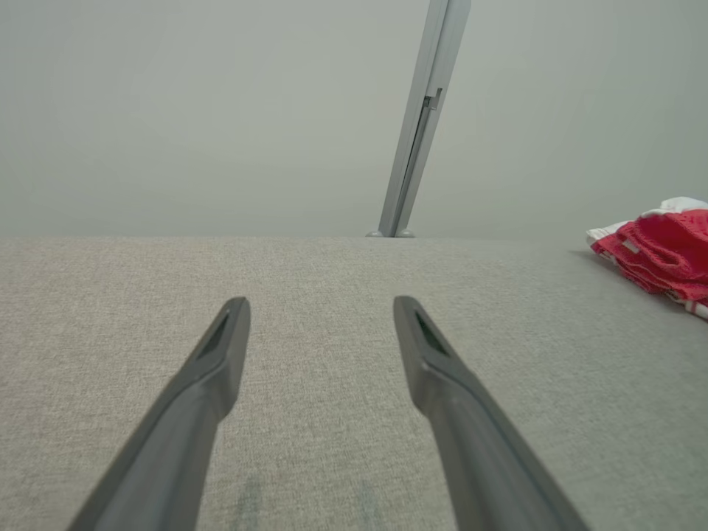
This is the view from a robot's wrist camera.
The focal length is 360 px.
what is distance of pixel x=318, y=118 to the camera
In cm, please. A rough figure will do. Approx. 54 cm
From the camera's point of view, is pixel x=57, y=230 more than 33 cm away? Yes
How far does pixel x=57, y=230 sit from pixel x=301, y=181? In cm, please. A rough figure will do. Approx. 38 cm
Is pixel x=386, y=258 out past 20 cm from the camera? Yes
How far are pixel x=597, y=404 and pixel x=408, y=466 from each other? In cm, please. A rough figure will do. Approx. 13 cm
